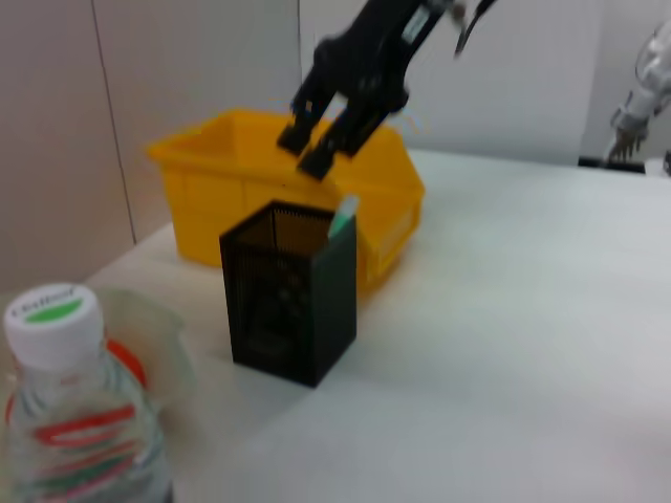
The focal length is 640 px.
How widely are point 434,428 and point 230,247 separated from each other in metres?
0.179

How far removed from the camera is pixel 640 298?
552 millimetres

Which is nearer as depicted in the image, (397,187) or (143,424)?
(143,424)

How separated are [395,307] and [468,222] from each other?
7.57 inches

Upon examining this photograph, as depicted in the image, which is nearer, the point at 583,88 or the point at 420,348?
the point at 420,348

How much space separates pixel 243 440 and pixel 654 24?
2398mm

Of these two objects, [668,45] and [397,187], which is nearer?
[397,187]

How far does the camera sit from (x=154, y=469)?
0.921ft

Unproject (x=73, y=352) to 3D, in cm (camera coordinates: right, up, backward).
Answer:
(-9.1, -3.5, -22.9)

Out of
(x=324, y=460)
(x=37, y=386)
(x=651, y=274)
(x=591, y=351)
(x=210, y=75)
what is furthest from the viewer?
(x=210, y=75)

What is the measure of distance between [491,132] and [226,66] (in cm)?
37.7

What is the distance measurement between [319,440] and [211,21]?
499mm

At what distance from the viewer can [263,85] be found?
2.774ft

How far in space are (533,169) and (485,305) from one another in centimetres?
34.7

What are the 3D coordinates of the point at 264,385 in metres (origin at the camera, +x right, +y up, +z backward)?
(-0.046, -0.094, -0.457)

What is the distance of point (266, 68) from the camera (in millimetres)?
846

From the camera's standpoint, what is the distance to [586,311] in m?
0.535

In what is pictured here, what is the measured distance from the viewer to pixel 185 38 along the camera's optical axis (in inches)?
26.56

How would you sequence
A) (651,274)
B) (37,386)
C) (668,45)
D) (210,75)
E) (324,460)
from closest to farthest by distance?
1. (37,386)
2. (324,460)
3. (651,274)
4. (210,75)
5. (668,45)

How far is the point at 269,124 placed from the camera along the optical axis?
0.643 m

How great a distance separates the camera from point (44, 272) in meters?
0.555

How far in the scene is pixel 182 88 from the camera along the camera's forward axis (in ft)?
2.253

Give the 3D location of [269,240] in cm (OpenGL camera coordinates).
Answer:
(-4.5, 1.1, -49.1)
